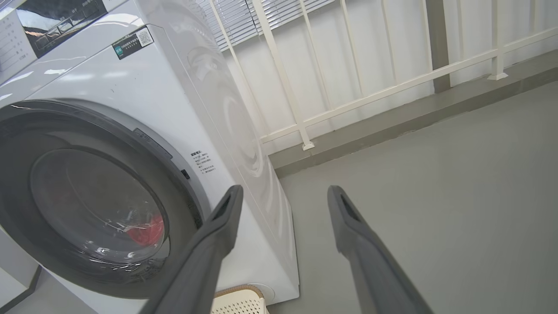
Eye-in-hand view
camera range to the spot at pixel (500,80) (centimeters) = 115.0
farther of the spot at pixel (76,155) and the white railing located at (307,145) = white railing located at (307,145)
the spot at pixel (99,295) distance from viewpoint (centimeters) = 59.3
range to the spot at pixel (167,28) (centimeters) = 37.3
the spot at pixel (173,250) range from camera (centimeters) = 46.9
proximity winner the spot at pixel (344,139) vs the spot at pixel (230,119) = spot at pixel (230,119)
